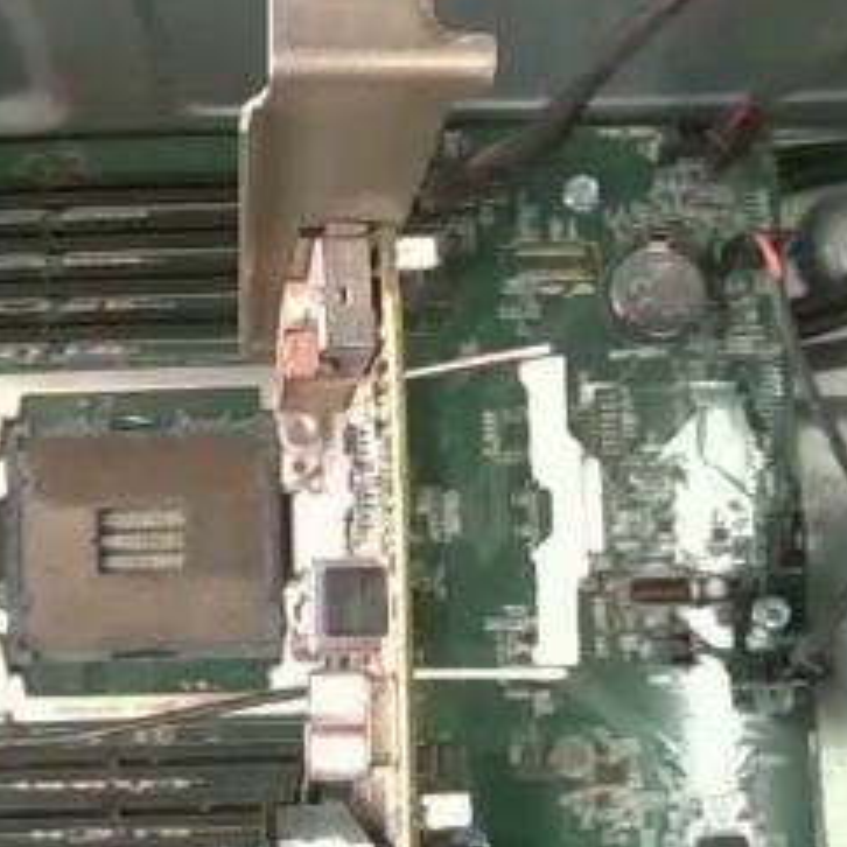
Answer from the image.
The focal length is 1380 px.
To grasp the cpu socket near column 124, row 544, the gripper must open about 5.8 centimeters.
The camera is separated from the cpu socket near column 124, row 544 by 29.9 centimeters.
